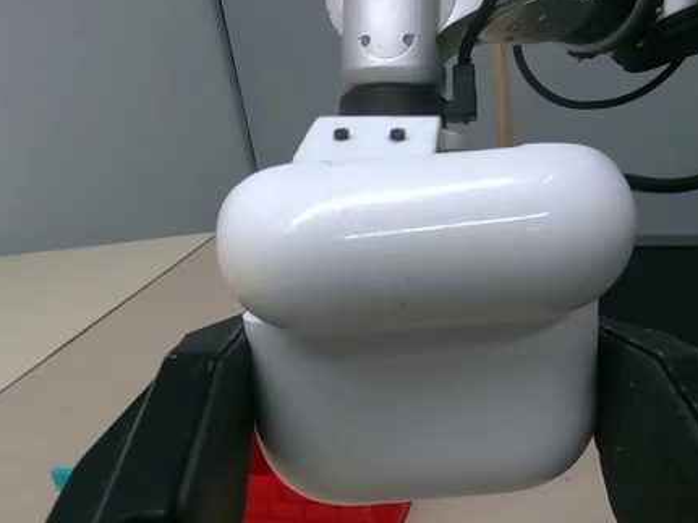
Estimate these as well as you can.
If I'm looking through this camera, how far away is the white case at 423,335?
8.3 cm
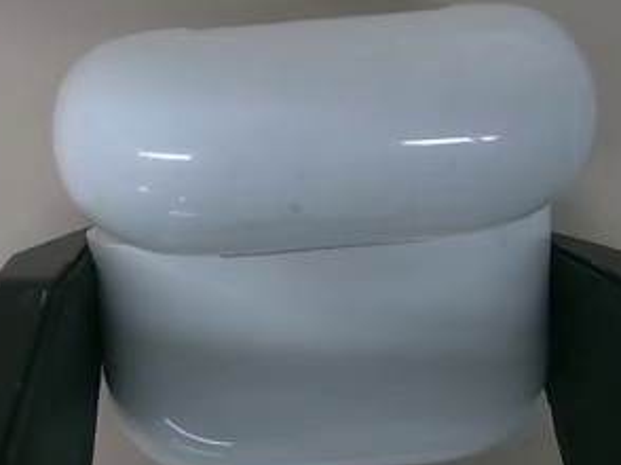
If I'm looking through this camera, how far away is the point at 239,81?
7.6 cm
